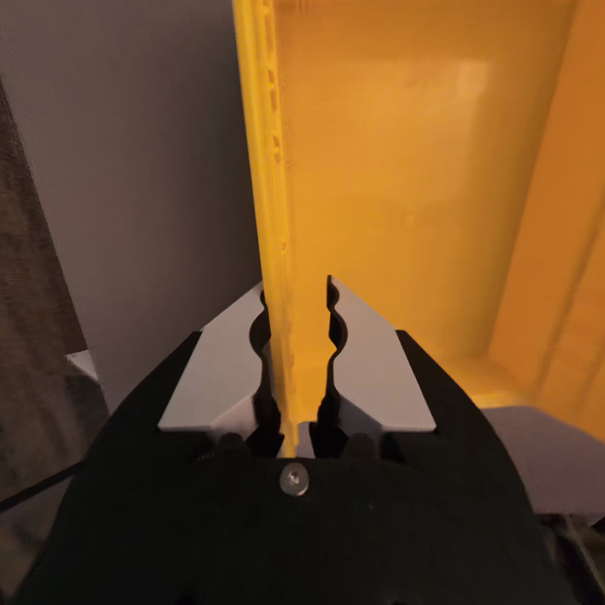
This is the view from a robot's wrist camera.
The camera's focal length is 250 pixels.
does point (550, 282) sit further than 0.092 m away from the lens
Yes
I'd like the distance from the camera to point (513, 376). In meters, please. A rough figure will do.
0.21 m
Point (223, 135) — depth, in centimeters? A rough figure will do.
18 cm
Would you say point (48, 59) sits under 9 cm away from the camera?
No
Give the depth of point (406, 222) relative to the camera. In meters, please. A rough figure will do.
0.20 m
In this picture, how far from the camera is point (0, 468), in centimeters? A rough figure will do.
127 cm
